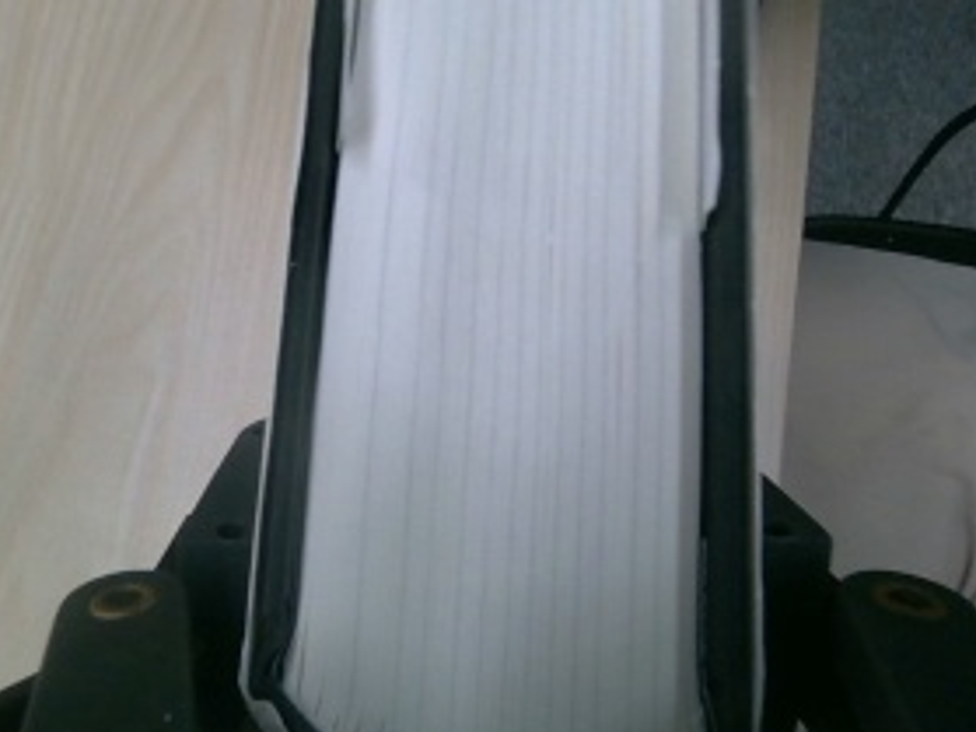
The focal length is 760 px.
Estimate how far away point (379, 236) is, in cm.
8.2
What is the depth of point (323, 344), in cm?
8.2
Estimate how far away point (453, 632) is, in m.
0.074
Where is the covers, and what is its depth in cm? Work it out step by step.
Position in the image: (505, 436)
Endpoints: (274, 420), (750, 420)
Apparent span = 750 - 274 = 476 px
Actual span ≈ 4.9 cm
Distance = focal length · actual span / apparent span = 760 · 4.9 / 476 = 7.8 cm
